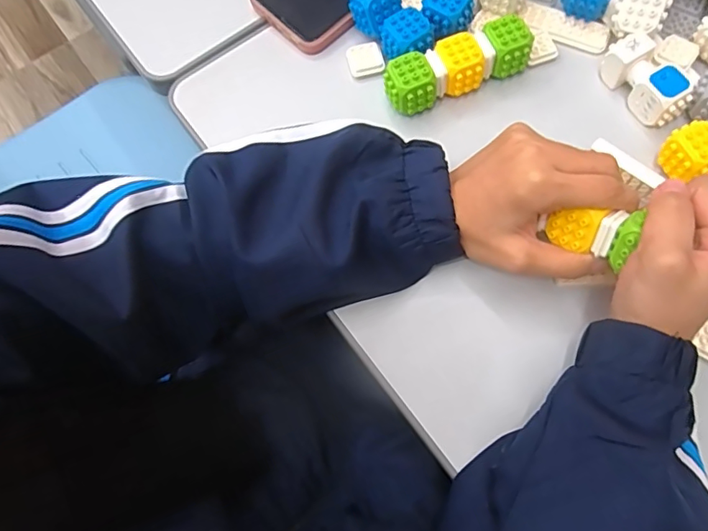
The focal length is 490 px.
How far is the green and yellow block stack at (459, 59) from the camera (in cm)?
38.3
